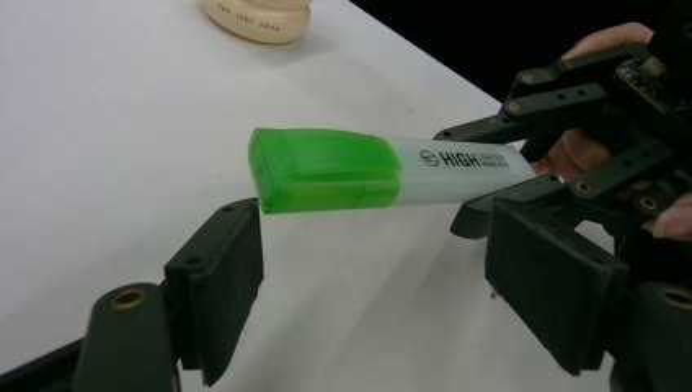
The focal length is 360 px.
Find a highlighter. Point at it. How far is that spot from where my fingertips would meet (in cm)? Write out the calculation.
Where the fingertips would meet: at (376, 219), depth ≈ 11.4 cm
Highlighter: at (323, 169), depth ≈ 10.5 cm
Ahead = object depth − fingertip depth = 10.5 − 11.4 = -0.9 cm
Right of the fingertips ≈ -1.6 cm
Down from the fingertips ≈ -1.6 cm
Total distance = √(ahead² + right² + down²) = √((-0.9)² + (-1.6)² + (-1.6)²) = 2.4 cm
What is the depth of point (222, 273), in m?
0.074
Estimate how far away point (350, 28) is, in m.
0.427
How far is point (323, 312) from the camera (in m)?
0.179
